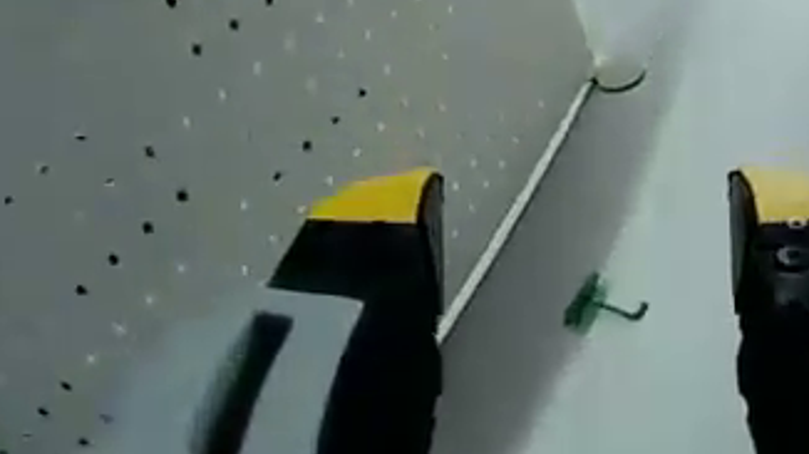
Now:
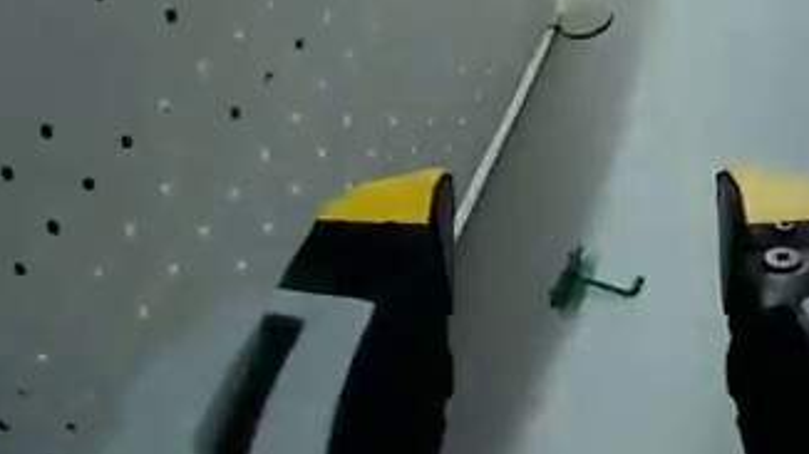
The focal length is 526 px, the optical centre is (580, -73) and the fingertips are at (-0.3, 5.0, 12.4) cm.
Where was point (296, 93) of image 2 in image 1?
[358, 133]
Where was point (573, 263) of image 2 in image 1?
[588, 288]
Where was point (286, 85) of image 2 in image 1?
[350, 127]
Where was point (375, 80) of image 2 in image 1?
[426, 124]
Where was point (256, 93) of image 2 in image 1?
[325, 133]
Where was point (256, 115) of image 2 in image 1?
[324, 151]
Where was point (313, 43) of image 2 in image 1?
[374, 92]
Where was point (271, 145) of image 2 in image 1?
[335, 176]
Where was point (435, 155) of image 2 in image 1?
[472, 189]
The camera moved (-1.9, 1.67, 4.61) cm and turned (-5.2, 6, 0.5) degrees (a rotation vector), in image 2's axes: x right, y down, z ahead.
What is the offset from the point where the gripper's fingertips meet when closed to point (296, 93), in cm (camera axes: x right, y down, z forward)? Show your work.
Same point in image 1: (358, 133)
Lens distortion: too large to triangulate
Depth by eye ~ 21.9 cm
Right of the camera ~ -13.8 cm
Down from the camera ~ 8.0 cm
Offset = (right, down, depth) - fingertips = (-13.8, 8.0, 21.9) - (-0.3, 5.0, 12.4) = (-13.5, 3.0, 9.5) cm
Between the fingers? no
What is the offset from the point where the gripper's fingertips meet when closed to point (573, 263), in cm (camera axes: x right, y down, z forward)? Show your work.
Same point in image 1: (588, 288)
Lens distortion: too large to triangulate
Depth by eye ~ 25.3 cm
Right of the camera ~ -0.4 cm
Down from the camera ~ 18.9 cm
Offset = (right, down, depth) - fingertips = (-0.4, 18.9, 25.3) - (-0.3, 5.0, 12.4) = (-0.1, 13.9, 12.9) cm
Between the fingers? no
